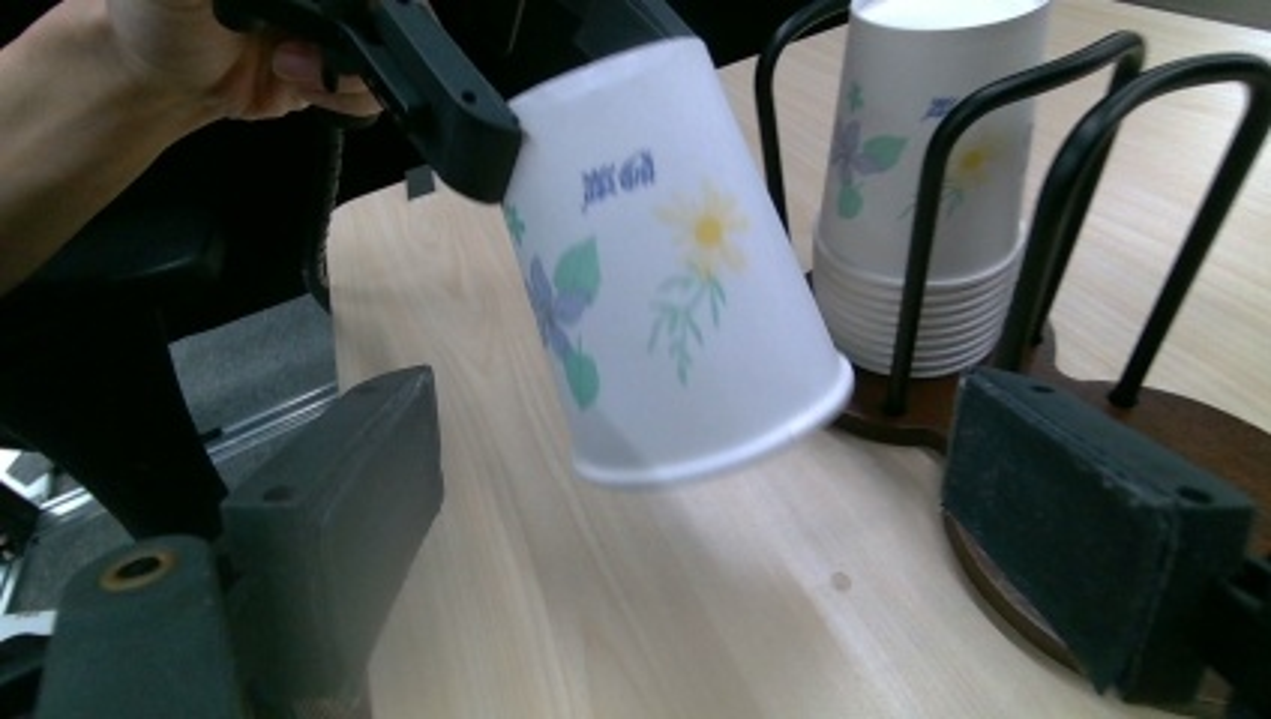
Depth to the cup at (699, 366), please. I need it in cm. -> ~13 cm
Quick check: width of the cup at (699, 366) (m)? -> ~0.06 m
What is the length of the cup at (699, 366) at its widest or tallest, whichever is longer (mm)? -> ~84 mm
